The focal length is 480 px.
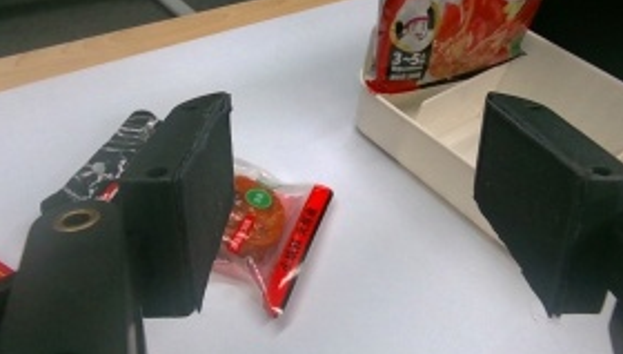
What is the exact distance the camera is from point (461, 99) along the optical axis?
1.295ft

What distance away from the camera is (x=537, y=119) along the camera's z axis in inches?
3.68

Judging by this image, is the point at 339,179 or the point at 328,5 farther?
the point at 328,5

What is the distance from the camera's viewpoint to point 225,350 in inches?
10.28

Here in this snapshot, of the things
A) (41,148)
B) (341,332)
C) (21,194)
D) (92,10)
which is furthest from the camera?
(92,10)

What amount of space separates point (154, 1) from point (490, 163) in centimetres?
196.5

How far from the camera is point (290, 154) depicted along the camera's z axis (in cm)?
37.7

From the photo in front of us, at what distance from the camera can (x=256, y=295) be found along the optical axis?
0.942ft

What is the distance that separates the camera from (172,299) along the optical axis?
3.38 inches

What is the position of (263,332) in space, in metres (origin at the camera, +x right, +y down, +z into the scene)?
(-0.026, 0.085, 0.271)

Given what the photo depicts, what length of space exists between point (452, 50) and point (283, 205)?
0.577 ft

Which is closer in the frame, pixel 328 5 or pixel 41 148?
pixel 41 148

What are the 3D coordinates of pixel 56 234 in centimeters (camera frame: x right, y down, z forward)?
(-3.8, 0.9, 7.4)

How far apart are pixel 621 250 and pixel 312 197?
0.264 meters

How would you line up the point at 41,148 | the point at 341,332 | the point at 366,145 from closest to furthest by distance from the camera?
the point at 341,332, the point at 41,148, the point at 366,145

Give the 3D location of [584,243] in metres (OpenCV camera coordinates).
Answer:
(0.045, 0.011, 0.078)

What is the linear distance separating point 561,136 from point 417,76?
0.950ft

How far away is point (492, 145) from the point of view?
101 millimetres

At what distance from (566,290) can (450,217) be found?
0.924 feet

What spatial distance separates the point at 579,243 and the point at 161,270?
70 mm

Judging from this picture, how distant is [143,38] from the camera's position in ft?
1.596

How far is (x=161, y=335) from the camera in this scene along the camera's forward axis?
0.261 m
